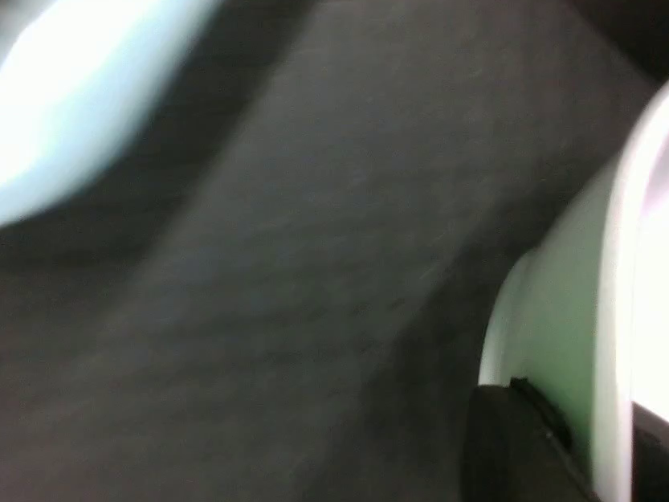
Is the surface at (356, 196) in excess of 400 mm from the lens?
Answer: No
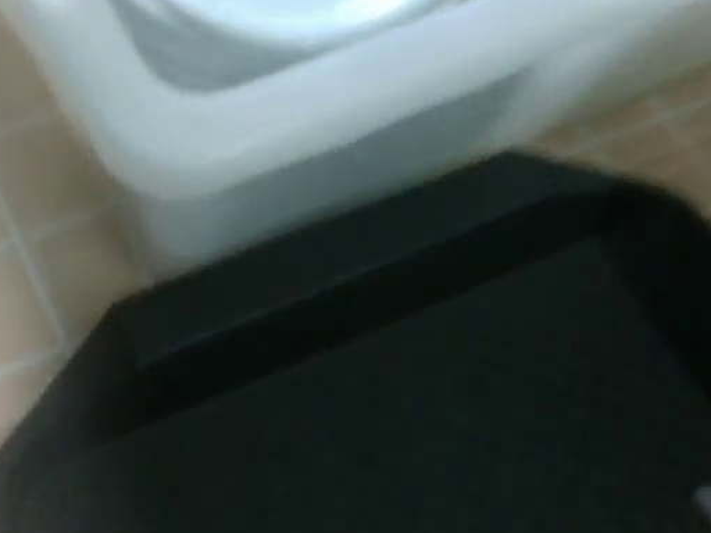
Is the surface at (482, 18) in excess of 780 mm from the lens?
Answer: No
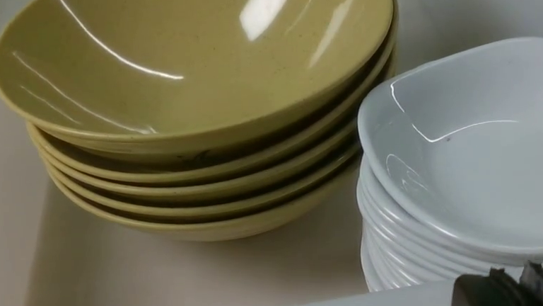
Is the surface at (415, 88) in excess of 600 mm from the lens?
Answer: No
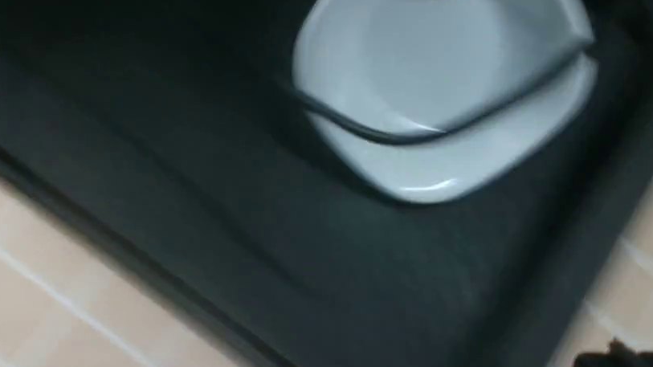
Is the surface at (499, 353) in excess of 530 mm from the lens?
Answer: No
